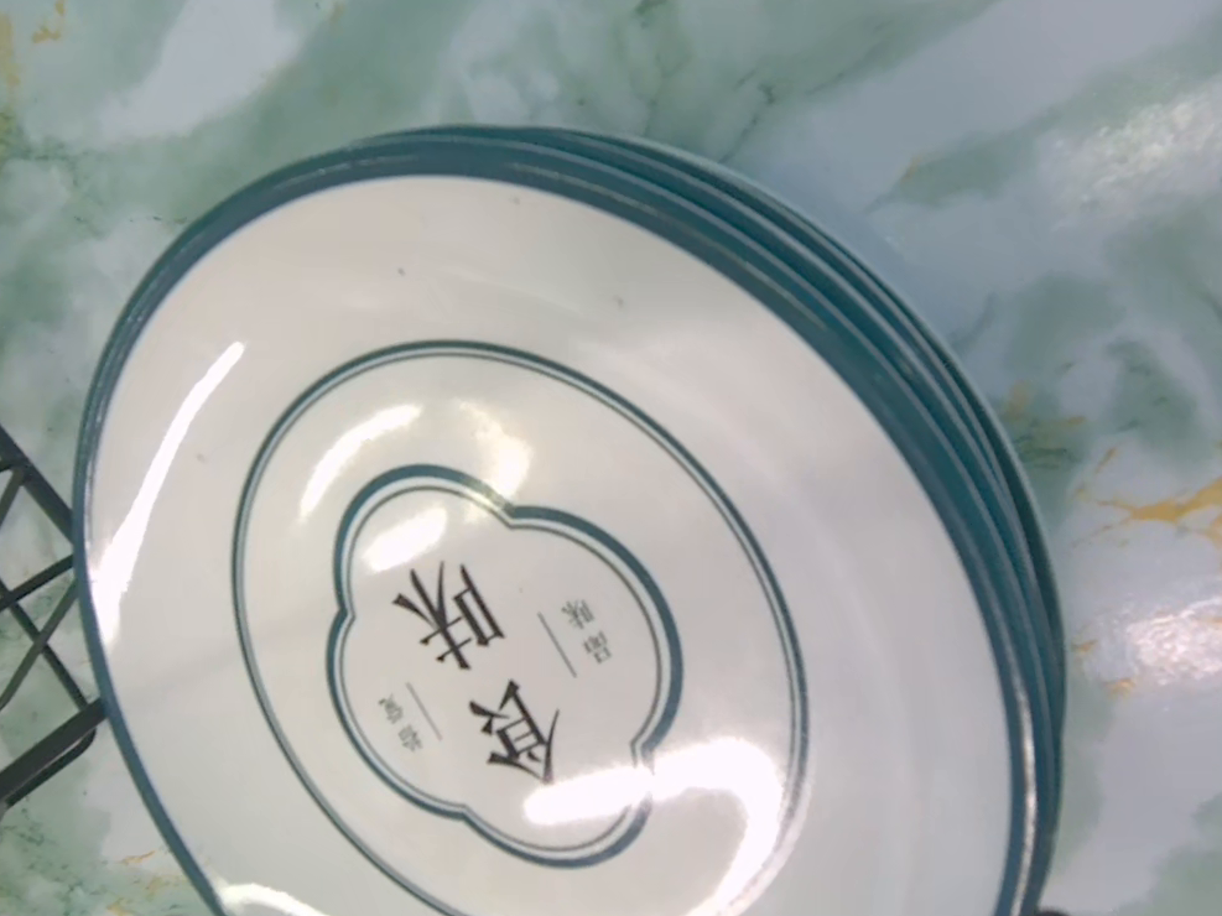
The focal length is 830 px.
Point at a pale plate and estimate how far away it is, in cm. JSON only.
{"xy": [576, 671], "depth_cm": 14.6}
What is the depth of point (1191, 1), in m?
0.114
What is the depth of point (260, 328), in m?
0.141
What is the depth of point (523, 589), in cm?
14.5
